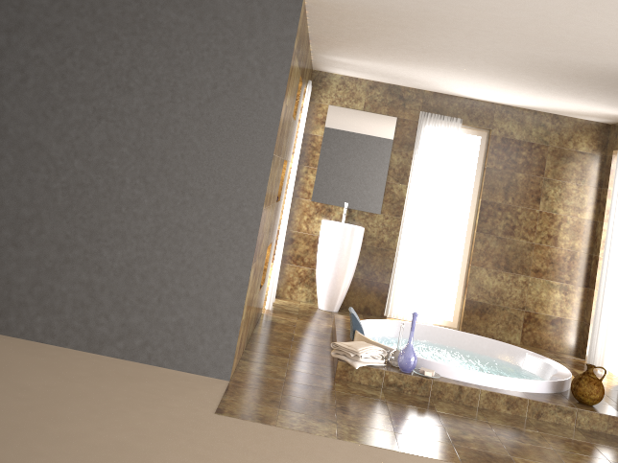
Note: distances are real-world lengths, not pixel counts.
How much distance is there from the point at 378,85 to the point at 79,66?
14.6 ft

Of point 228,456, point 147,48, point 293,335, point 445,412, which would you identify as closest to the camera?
point 228,456

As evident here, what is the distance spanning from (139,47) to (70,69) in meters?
0.48

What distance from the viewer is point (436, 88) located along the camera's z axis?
348 inches

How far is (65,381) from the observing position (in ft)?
15.8

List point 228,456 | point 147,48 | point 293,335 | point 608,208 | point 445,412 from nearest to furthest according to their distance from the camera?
point 228,456, point 147,48, point 445,412, point 293,335, point 608,208

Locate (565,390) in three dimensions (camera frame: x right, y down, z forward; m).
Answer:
(1.92, 1.15, 6.60)

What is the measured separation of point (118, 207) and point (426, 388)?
2.46 meters

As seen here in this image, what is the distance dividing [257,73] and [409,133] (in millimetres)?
4069

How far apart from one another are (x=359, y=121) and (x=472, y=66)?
2.36 metres

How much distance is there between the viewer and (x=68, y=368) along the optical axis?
506 centimetres

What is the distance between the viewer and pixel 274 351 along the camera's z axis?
6583 millimetres

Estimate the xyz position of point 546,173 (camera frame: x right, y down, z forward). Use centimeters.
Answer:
(260, -63, 916)

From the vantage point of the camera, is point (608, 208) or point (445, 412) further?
point (608, 208)

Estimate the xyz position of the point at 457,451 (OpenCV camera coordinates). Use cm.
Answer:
(82, 118, 496)

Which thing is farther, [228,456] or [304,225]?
[304,225]

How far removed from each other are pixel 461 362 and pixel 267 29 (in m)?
3.33

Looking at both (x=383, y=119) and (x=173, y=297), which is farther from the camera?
(x=383, y=119)

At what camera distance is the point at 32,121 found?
5405 millimetres

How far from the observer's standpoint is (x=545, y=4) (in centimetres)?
442

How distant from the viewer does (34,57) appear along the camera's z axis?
538 centimetres

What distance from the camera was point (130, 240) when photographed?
17.8ft

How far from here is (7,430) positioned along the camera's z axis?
3.92 metres
